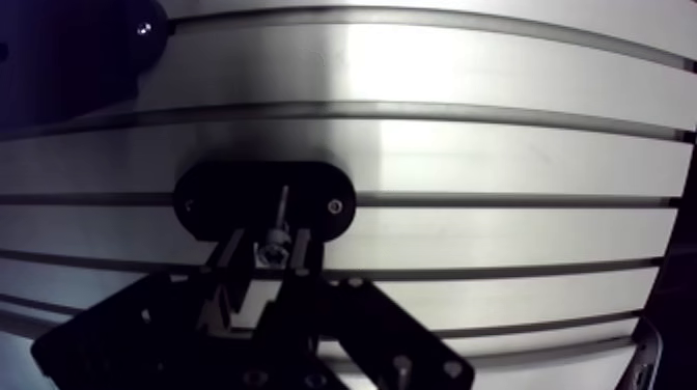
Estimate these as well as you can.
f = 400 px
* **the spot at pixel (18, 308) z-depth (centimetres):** 27.0
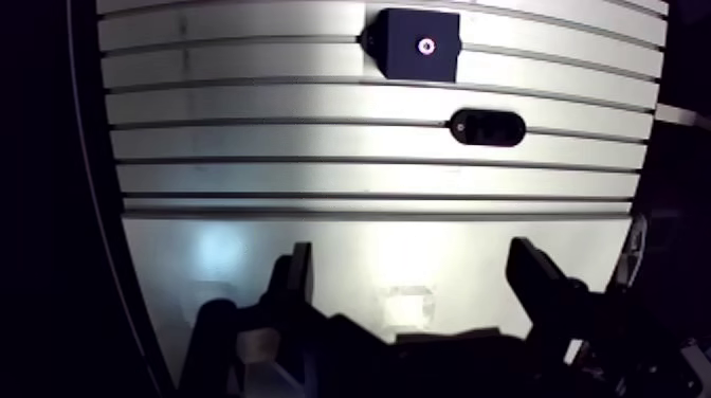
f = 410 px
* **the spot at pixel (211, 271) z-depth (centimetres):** 56.2
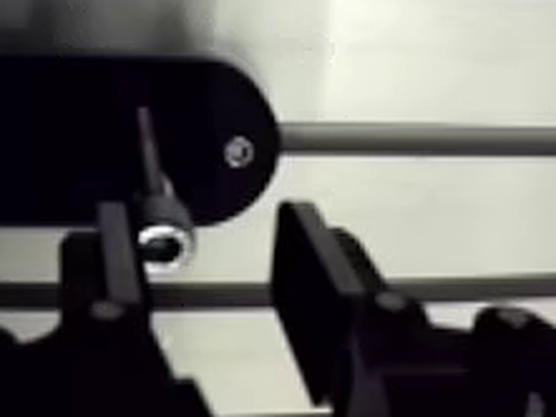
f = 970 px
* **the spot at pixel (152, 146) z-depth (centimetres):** 23.3
